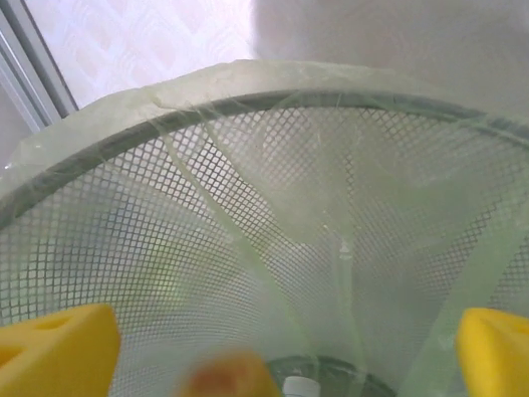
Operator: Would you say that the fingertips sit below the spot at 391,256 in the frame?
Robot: Yes.
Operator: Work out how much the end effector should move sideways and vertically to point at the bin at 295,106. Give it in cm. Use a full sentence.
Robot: The horizontal and vertical correction to target the bin at 295,106 is 0.2 cm to the right and 2.6 cm up.
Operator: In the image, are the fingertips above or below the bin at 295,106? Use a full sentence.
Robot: The fingertips appear below the bin at 295,106 in the image.
